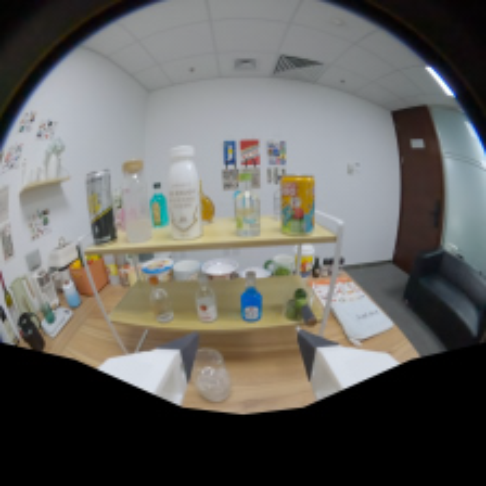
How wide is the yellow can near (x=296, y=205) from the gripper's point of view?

50 mm.

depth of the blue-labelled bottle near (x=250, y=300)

331 mm.

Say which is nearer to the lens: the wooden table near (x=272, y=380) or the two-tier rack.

The two-tier rack.

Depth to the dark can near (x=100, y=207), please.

266 mm.

